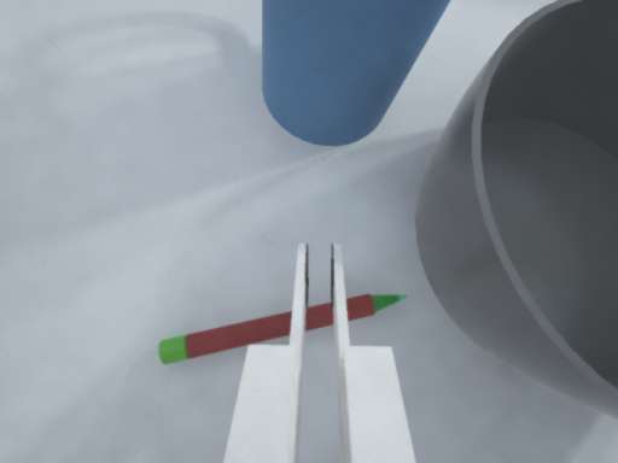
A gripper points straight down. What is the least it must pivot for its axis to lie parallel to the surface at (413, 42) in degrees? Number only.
1
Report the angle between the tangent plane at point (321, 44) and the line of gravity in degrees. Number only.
0
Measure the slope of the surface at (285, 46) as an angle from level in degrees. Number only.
90
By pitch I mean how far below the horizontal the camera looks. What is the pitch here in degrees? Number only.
73
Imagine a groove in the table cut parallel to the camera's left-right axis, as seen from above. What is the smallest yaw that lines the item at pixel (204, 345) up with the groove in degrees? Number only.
13
